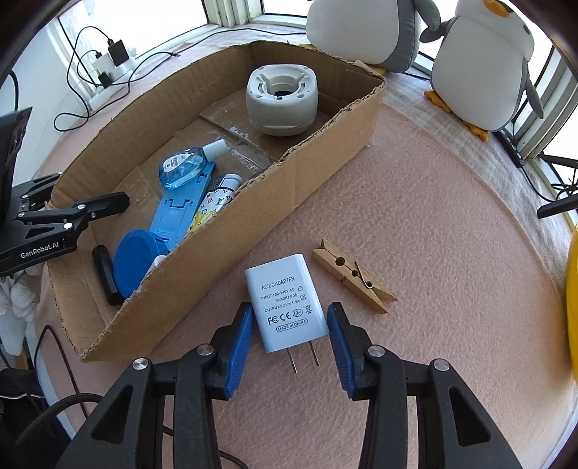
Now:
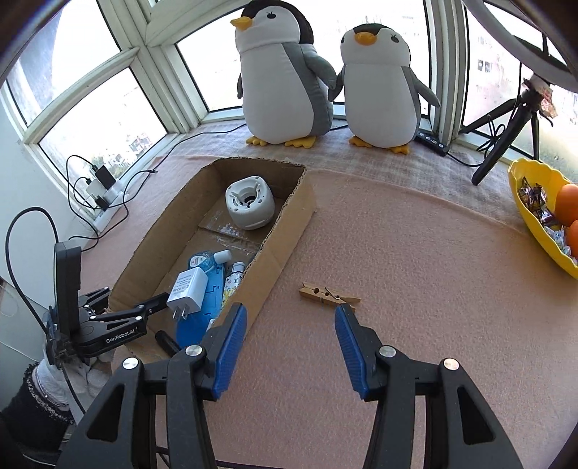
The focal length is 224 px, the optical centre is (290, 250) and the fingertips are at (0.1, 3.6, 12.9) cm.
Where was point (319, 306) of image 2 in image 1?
[334, 285]
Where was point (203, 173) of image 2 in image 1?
[230, 52]
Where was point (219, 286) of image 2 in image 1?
[193, 202]
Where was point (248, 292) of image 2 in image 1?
[233, 224]
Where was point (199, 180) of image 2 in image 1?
[222, 58]
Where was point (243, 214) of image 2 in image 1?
[267, 106]
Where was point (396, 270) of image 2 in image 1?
[447, 275]
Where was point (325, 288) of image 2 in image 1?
[354, 262]
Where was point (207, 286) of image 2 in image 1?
[177, 197]
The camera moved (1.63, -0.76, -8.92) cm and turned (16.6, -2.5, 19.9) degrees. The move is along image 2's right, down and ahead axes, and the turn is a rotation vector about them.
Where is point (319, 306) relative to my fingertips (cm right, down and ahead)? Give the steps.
Match in image 1: (334, 285)
Lens distortion: small
With the camera's turn undone = (334, 285) rotated by (-16.6, 2.5, -19.9) degrees = (370, 335)
Disparity in x = 370 − 319 = 51 px
Pixels from centre = 370 − 290 = 80 px
Depth = (focal length × move right − pixels from centre × move ahead) ÷ disparity = (224 × 1.63 − 80 × (-8.92)) ÷ 51 = (365.12 − (-713.6)) ÷ 51 = 1078.72 ÷ 51 = 21.2 cm
Right of the camera ≈ 2.8 cm
Down from the camera ≈ 5.5 cm
From the fingertips = (right, down, depth) − fingertips = (2.8, 5.5, 21.2) − (0.1, 3.6, 12.9) = (2.7, 1.9, 8.3) cm
Is that point where the fingertips would close? no
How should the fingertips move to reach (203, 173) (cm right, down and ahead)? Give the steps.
Match in image 1: (230, 52)
Lens distortion: too large to triangulate
Estimated depth ≈ 29.7 cm
Right of the camera ≈ -12.8 cm
Down from the camera ≈ -11.4 cm
From the fingertips = (right, down, depth) − fingertips = (-12.8, -11.4, 29.7) − (0.1, 3.6, 12.9) = (-12.9, -15.0, 16.8) cm
Is that point where the fingertips would close? no
